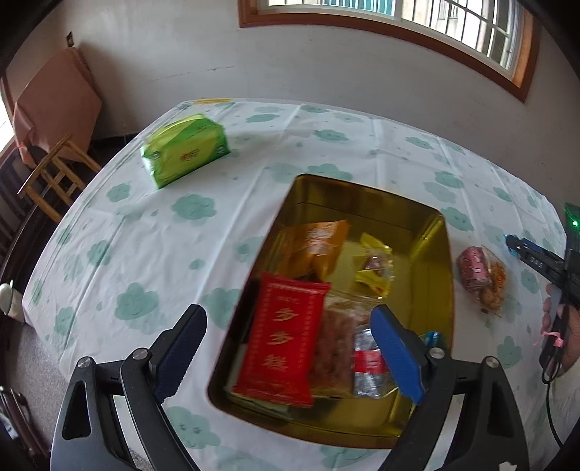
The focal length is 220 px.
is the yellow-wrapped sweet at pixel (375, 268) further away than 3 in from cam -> yep
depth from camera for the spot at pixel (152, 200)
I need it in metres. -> About 0.290 m.
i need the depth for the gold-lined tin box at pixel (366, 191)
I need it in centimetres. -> I'd say 22.9 cm.
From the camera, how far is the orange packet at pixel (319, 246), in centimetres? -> Roughly 19.9 cm from the viewpoint.
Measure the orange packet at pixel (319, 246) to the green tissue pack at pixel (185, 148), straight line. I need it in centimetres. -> About 25.2 cm.
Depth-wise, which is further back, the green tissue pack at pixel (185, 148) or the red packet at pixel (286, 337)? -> Farther: the green tissue pack
